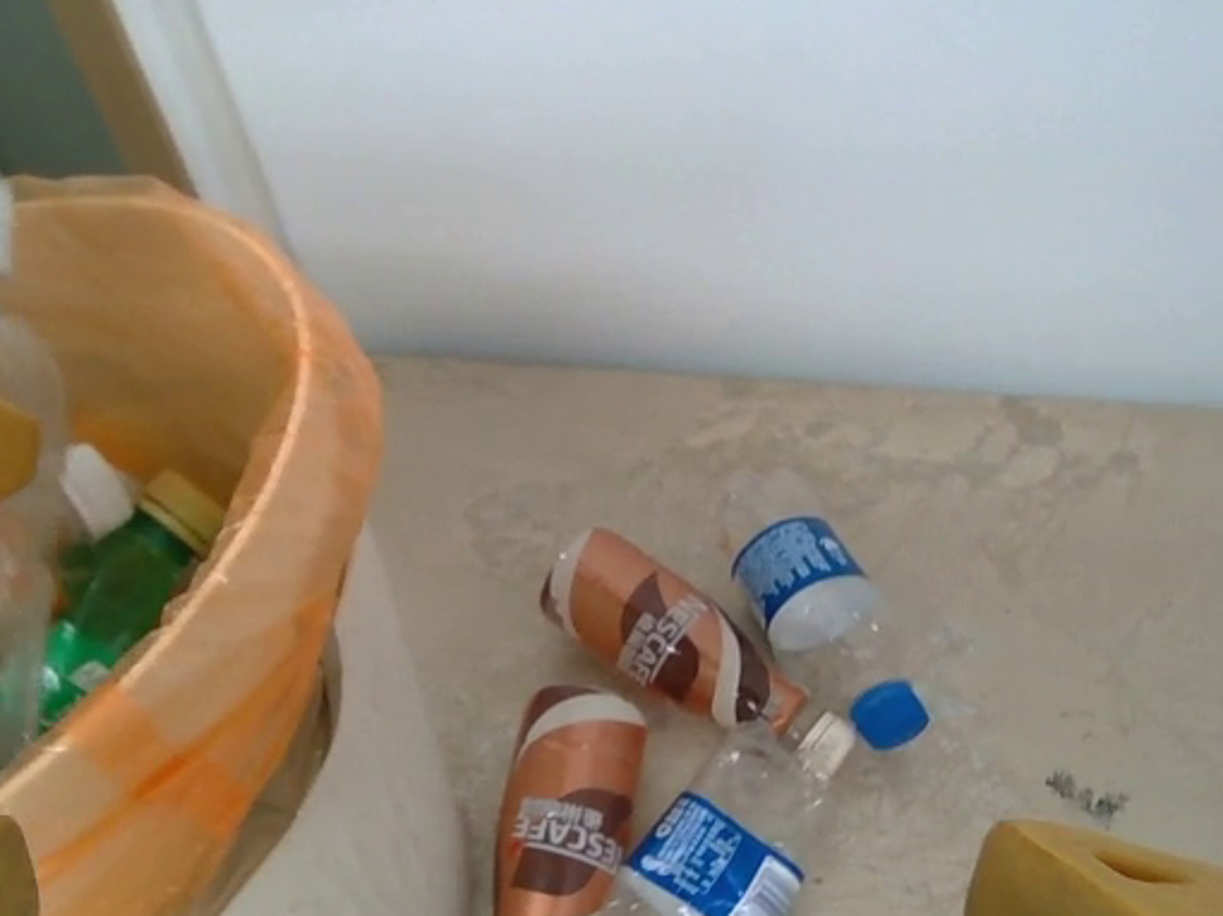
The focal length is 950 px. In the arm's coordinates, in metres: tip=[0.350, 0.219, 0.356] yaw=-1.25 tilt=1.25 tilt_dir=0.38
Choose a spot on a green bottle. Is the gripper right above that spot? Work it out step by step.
Green bottle: at (118, 588)
Spot straight below the gripper: below the picture
Gap right in the picture ≈ -0.139 m
Gap up in the picture ≈ 0.145 m
Picture right, in the arm's axes = (cos(yaw), sin(yaw)) = (cos(-1.25), sin(-1.25)) = (0.315, -0.949)
Picture up, in the arm's axes = (-sin(yaw), cos(yaw)) = (0.949, 0.315)
Move = gap right × picture right + gap up × picture up = -0.139 × (0.315, -0.949) + 0.145 × (0.949, 0.315) = (0.094, 0.178) m
New position = tip + move = (0.350, 0.219) + (0.094, 0.178) = (0.444, 0.397) m
Length of the move = √(0.094² + 0.178²) = 0.201 m
Lined up (within 0.02 m)? 0.201 ≥ 0.02, so no
